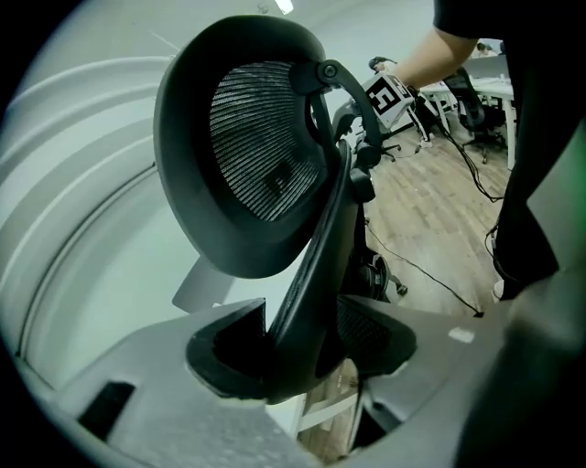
**Question:** Let me know the depth of the surface at (374, 225).
**Answer:** 132.9 cm

**Question:** Roughly how far is the surface at (177, 303) from the surface at (374, 225) in the actual scene?
**Answer:** 164.9 cm

**Question:** Find which of the surface at (205, 271) and the surface at (177, 303) lies farther from the camera.
**Answer:** The surface at (205, 271)

**Question:** How far apart, point to point, are the surface at (343, 119) and the surface at (392, 175)?
**Answer:** 187.5 cm

**Question:** Which is at less depth: the surface at (417, 224) or the surface at (343, 119)?
**Answer:** The surface at (343, 119)

**Question:** Work out how far the surface at (417, 224) is from the surface at (205, 271).
**Answer:** 160.7 cm

